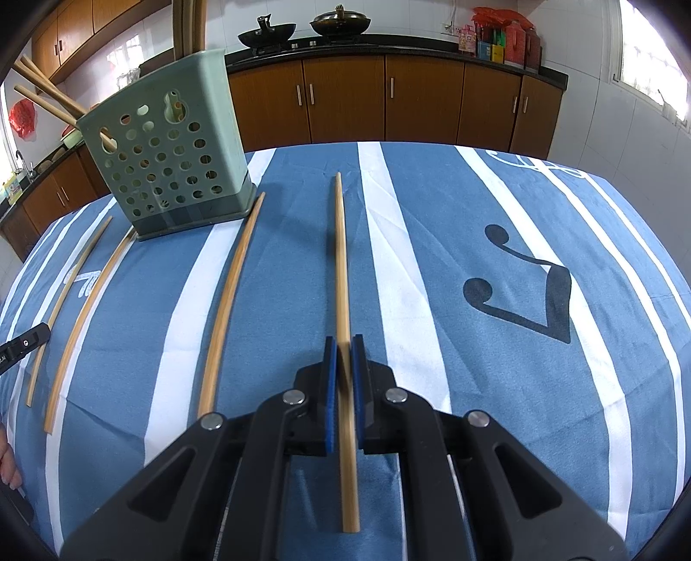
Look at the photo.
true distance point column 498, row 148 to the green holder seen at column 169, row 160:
167.4 cm
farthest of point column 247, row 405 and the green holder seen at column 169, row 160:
the green holder seen at column 169, row 160
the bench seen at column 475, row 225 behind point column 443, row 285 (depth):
3.8 cm
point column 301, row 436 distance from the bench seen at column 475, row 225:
19.6 cm
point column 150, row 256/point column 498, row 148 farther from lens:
point column 498, row 148
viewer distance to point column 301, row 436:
6.2 cm
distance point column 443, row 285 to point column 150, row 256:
23.6 cm
